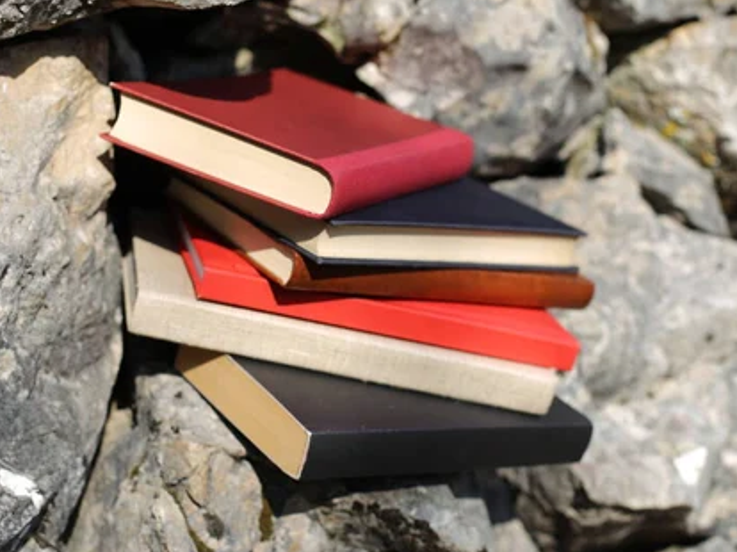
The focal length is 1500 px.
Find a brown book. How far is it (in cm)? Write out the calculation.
Location: (374, 275)
Edges: (168, 193), (588, 303)
Size in pixels = sqrt((588 - 168)^2 + (303 - 193)^2) = 434 px
Actual size: about 21.6 cm
Distance = focal length * actual size / size in pixels = 1500 * 21.6 / 434 = 74.7 cm
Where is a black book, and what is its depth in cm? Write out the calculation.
Location: (372, 422)
Edges: (177, 365), (583, 454)
Size in pixels = sqrt((583 - 177)^2 + (454 - 365)^2) = 416 px
Actual size: about 20.0 cm
Distance = focal length * actual size / size in pixels = 1500 * 20.0 / 416 = 72.1 cm
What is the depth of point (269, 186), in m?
0.701
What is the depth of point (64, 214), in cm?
71.8
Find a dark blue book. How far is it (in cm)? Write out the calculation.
Location: (422, 232)
Edges: (194, 182), (575, 239)
Size in pixels = sqrt((575 - 194)^2 + (239 - 182)^2) = 385 px
Actual size: about 19.1 cm
Distance = focal length * actual size / size in pixels = 1500 * 19.1 / 385 = 74.4 cm
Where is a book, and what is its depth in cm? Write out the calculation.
Location: (310, 340)
Edges: (125, 284), (549, 405)
Size in pixels = sqrt((549 - 125)^2 + (405 - 284)^2) = 441 px
Actual size: about 21.7 cm
Distance = focal length * actual size / size in pixels = 1500 * 21.7 / 441 = 73.8 cm
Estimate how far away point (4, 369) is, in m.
0.690
